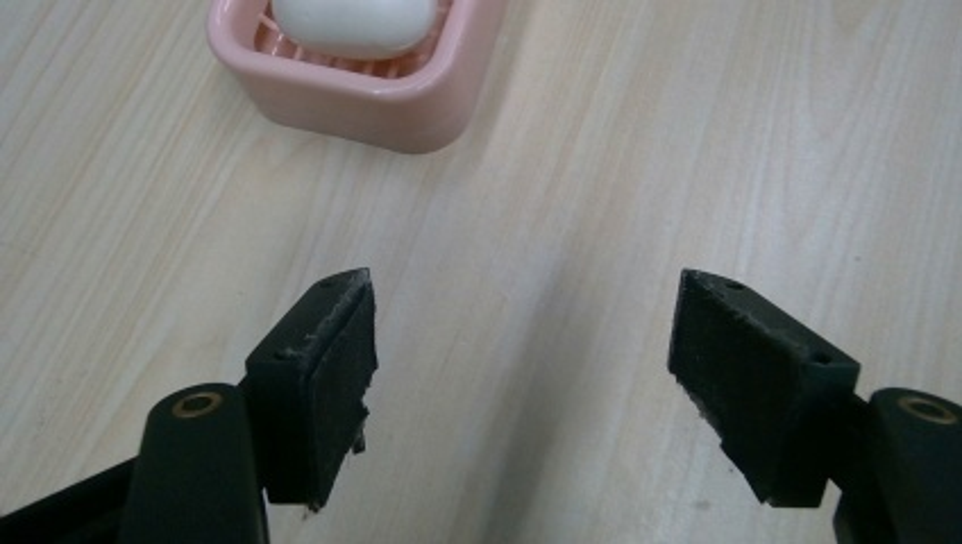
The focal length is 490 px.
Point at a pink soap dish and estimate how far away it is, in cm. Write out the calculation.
Location: (395, 105)
Edges: (239, 77), (482, 77)
Size in pixels = 482 - 239 = 243 px
Real size ≈ 7.9 cm
Depth = focal length · real size / size in pixels = 490 · 7.9 / 243 = 15.9 cm
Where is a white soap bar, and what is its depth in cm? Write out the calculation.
Location: (352, 28)
Edges: (280, 29), (429, 29)
Size in pixels = 429 - 280 = 149 px
Real size ≈ 4.5 cm
Depth = focal length · real size / size in pixels = 490 · 4.5 / 149 = 14.8 cm
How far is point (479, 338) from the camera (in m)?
0.161
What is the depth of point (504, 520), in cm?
14.9
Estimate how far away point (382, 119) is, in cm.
15.8
